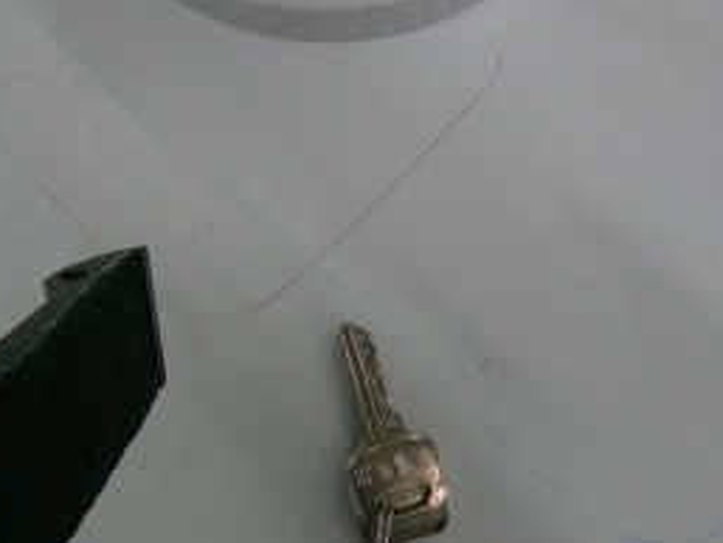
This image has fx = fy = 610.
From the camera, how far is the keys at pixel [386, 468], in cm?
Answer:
15.3 cm
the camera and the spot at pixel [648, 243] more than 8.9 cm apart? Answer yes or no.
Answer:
yes
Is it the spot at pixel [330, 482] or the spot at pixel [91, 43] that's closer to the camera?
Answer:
the spot at pixel [330, 482]
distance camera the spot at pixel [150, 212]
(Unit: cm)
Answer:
18.5 cm
